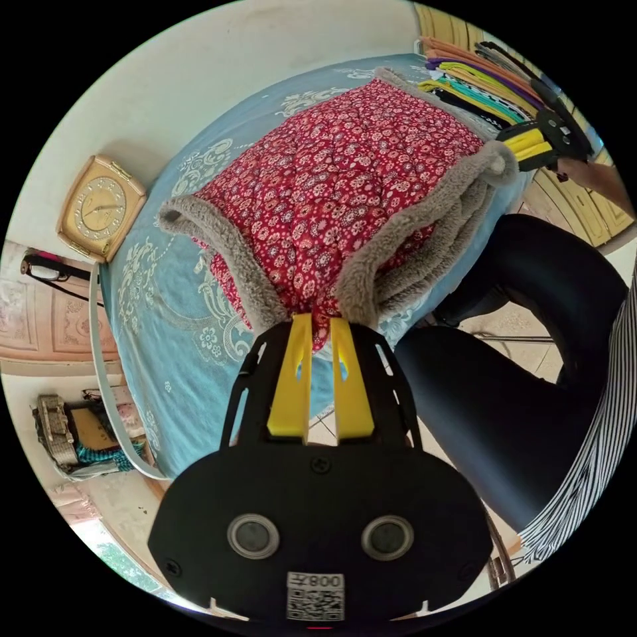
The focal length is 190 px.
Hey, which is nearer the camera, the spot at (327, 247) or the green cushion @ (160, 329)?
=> Not visible
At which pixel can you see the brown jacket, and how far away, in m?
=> Can't see any brown jacket
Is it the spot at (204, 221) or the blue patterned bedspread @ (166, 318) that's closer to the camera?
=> The spot at (204, 221)
